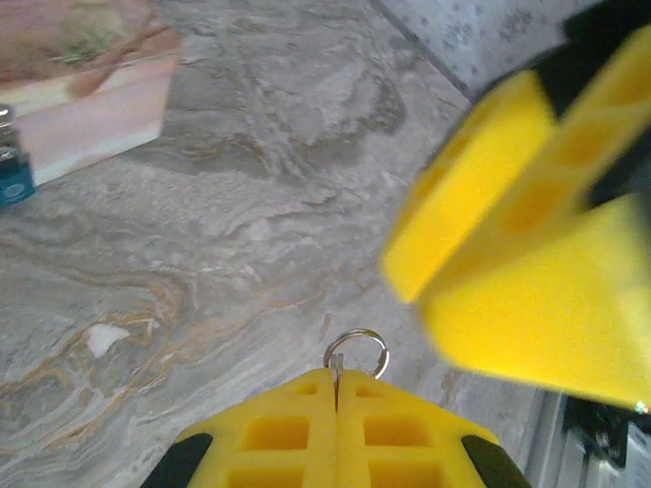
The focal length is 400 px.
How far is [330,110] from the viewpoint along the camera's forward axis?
43.5cm

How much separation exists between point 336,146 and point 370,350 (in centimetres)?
20.8

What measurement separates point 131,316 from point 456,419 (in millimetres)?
228

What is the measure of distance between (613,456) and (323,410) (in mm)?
436

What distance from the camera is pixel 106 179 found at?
0.28m

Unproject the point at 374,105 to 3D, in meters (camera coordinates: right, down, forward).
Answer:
(0.062, -0.168, 0.480)

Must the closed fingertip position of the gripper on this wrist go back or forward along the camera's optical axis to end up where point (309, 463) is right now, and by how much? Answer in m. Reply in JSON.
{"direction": "back", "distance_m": 0.036}

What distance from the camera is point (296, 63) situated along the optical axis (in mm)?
447

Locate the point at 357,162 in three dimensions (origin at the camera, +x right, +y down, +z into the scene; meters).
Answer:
(0.036, -0.085, 0.415)

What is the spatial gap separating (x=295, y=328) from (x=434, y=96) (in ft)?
1.38

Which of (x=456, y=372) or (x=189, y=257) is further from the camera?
(x=456, y=372)

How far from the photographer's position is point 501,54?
0.60 metres

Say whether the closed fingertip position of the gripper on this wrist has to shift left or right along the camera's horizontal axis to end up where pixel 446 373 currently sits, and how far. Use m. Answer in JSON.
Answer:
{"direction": "right", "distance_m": 0.102}

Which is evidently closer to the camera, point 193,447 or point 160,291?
point 193,447

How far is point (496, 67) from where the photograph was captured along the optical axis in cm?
61.6

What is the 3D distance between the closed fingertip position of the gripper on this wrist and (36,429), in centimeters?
19.3

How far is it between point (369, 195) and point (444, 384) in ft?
0.61

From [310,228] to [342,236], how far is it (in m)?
0.03

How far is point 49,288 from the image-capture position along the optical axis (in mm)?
233

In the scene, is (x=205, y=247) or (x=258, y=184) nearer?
(x=205, y=247)

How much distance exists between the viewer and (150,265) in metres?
0.27

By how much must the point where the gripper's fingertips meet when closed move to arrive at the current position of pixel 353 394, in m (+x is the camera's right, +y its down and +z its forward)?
(0.004, -0.005, -0.014)

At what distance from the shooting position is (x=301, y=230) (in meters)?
0.34

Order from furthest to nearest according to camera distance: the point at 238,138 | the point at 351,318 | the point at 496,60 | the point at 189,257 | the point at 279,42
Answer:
the point at 496,60
the point at 279,42
the point at 238,138
the point at 351,318
the point at 189,257

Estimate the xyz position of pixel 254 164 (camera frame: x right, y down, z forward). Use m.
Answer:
(-0.060, -0.070, 0.350)

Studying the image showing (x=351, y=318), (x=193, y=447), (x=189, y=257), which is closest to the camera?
(x=193, y=447)

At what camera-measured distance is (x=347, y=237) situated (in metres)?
0.36
